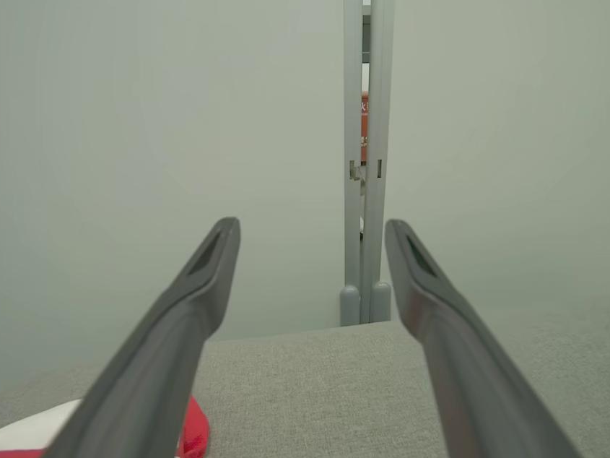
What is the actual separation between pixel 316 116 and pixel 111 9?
34.5 cm

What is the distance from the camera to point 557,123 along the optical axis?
64.7 centimetres

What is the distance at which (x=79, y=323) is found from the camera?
0.66 m

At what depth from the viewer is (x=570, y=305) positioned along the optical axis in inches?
17.74

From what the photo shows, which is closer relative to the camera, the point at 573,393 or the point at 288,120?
the point at 573,393

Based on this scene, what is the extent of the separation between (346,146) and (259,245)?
0.24 metres

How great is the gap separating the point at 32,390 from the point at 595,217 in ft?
3.29

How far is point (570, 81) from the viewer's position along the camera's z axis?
620 millimetres

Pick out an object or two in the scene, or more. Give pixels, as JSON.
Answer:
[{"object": "jersey", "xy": [193, 425]}]

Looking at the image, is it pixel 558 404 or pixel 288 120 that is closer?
pixel 558 404

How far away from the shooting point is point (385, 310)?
74.9 cm

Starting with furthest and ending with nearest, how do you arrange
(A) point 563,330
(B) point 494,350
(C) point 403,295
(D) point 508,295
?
(D) point 508,295, (A) point 563,330, (C) point 403,295, (B) point 494,350

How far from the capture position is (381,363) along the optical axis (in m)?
0.36

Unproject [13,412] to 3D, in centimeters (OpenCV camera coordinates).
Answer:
(-28.1, 17.7, 32.9)

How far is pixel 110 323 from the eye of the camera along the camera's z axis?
26.48 inches

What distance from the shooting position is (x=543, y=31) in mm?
580

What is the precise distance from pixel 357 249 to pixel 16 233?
0.61 m

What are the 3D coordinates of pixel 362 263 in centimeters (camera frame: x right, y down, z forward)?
(11.4, 6.8, 71.0)
